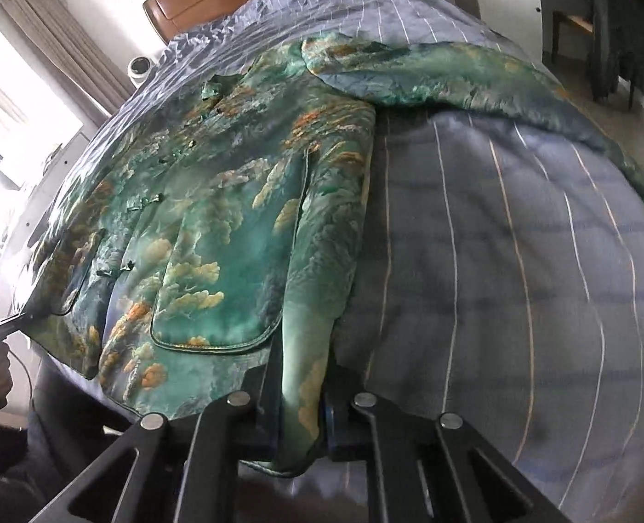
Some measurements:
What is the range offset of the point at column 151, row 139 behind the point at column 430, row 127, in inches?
About 8.1 inches
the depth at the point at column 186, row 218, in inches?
About 9.0 inches
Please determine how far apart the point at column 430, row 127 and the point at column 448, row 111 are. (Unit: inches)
About 1.4 inches
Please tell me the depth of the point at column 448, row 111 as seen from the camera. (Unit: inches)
About 9.0 inches
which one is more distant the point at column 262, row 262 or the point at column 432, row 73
The point at column 432, row 73
